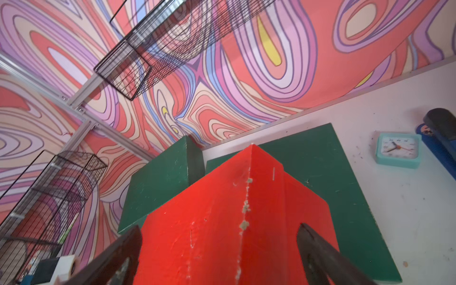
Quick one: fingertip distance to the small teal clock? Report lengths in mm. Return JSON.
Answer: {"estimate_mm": 445}
